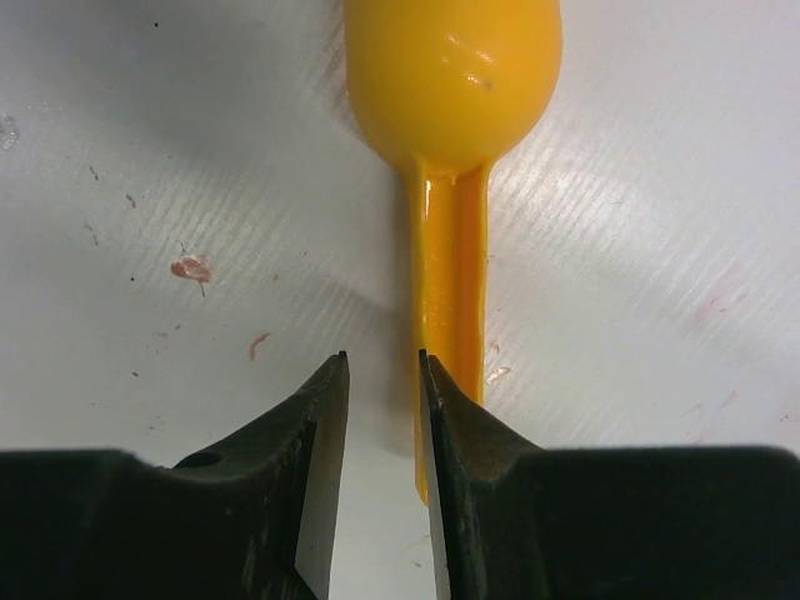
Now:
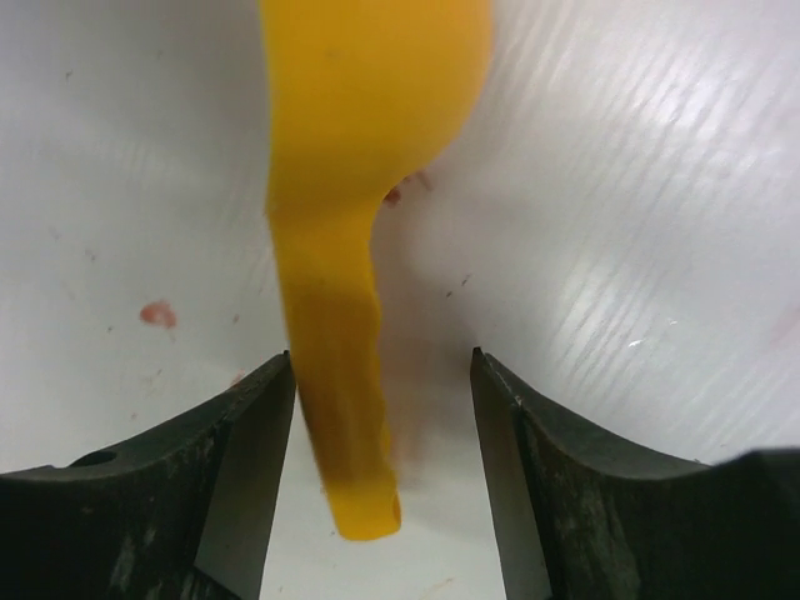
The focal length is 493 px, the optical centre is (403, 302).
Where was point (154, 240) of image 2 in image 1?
[205, 195]
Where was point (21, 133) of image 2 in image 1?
[81, 70]
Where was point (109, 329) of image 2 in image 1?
[131, 280]
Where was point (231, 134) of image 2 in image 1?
[309, 107]
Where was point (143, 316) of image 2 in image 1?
[173, 270]
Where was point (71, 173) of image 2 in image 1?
[129, 118]
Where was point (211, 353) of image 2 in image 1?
[241, 310]
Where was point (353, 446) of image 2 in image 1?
moved
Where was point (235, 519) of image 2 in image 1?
on the gripper
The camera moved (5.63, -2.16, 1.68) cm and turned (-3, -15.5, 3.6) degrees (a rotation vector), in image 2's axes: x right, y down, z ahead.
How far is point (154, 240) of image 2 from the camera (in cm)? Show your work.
Match in image 1: (205, 195)
Lens distortion: small
With the camera's turn undone = (205, 195) rotated by (3, 15.5, -3.6) degrees = (340, 184)
Parallax in x = 340 − 154 = 186 px
Pixels from centre = 340 − 403 = -63 px
Depth = (focal length × move right − pixels from centre × move ahead) ÷ parallax = (493 × 5.63 − (-63) × 1.68) ÷ 186 = (2775.59 − (-105.84)) ÷ 186 = 2881.43 ÷ 186 = 15.5 cm
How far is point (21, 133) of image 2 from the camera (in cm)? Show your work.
Match in image 1: (81, 70)
Lens distortion: small
With the camera's turn undone = (81, 70) rotated by (3, 15.5, -3.6) degrees = (229, 84)
Parallax in x = 229 − 21 = 208 px
Pixels from centre = 229 − 403 = -174 px
Depth = (focal length × move right − pixels from centre × move ahead) ÷ parallax = (493 × 5.63 − (-174) × 1.68) ÷ 208 = (2775.59 − (-292.32)) ÷ 208 = 3067.91 ÷ 208 = 14.7 cm
